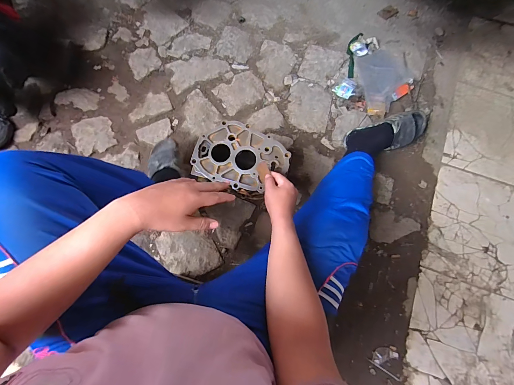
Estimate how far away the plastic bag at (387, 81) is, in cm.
114.9
